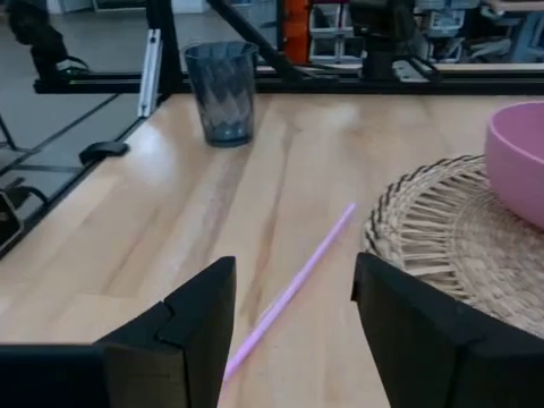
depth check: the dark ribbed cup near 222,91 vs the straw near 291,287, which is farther the dark ribbed cup
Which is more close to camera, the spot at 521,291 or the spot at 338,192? the spot at 521,291
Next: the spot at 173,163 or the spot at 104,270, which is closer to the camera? the spot at 104,270
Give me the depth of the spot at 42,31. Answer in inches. 24.5 inches
